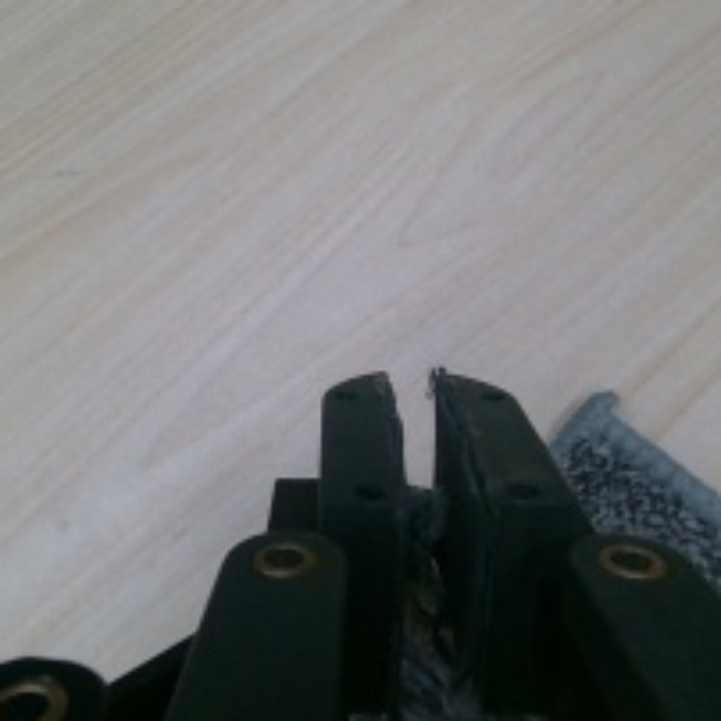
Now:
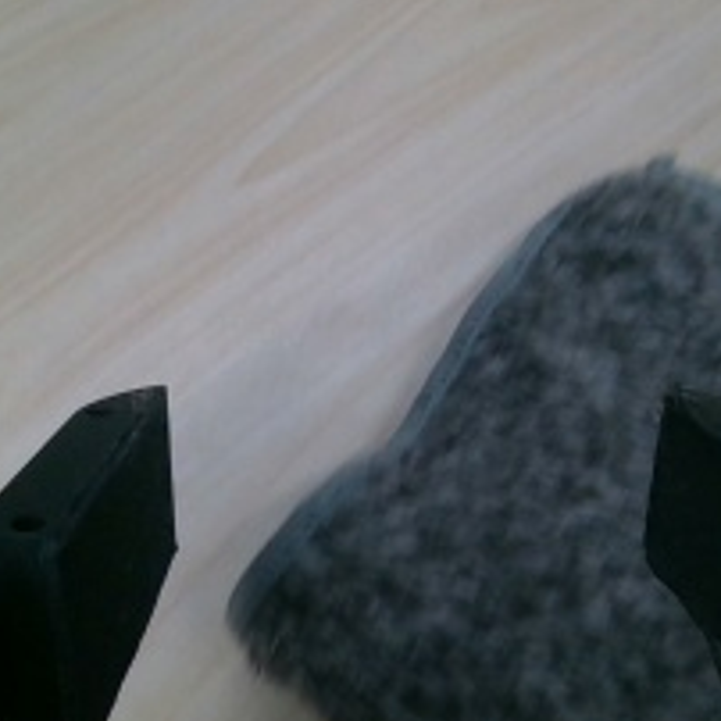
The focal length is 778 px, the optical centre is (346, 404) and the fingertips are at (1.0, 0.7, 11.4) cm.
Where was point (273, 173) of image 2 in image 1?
[180, 448]
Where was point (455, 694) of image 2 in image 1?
out of view
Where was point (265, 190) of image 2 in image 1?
[173, 471]
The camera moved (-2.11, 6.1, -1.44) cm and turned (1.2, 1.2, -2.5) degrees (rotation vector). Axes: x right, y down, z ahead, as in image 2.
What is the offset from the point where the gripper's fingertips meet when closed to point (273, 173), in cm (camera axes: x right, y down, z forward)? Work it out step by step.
Same point in image 1: (180, 448)
Lens distortion: small
Without the rotation = (180, 448) rotated by (-1.2, -1.2, 2.5) degrees = (161, 457)
Shift in y = 457 − 173 = 284 px
Pixels from centre = 457 − 404 = 53 px
Depth = (focal length × move down − pixels from centre × move ahead) / shift = (778 × 6.1 − 53 × (-1.44)) / 284 = (4745.8 − (-76.32)) / 284 = 4822.12 / 284 = 17.0 cm
Right of the camera = (x − centre x) × depth / focal length = (273 − 346) × 17.0 / 778 = -1.6 cm
Down from the camera = (y − centre y) × depth / focal length = (173 − 404) × 17.0 / 778 = -5.0 cm
From the fingertips = (right, down, depth) − fingertips = (-1.6, -5.0, 17.0) − (1.0, 0.7, 11.4) = (-2.6, -5.7, 5.6) cm
Between the fingers? no
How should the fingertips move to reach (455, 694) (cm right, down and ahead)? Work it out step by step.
Same point in image 1: out of view, so can't triangulate
Depth by eye ≈ 13.9 cm
Right of the camera = (x − centre x) × depth / focal length = (455 − 346) × 13.9 / 778 = 1.9 cm
Down from the camera = (y − centre y) × depth / focal length = (694 − 404) × 13.9 / 778 = 5.2 cm
From the fingertips = (right, down, depth) − fingertips = (1.9, 5.2, 13.9) − (1.0, 0.7, 11.4) = (0.9, 4.5, 2.5) cm
Between the fingers? no
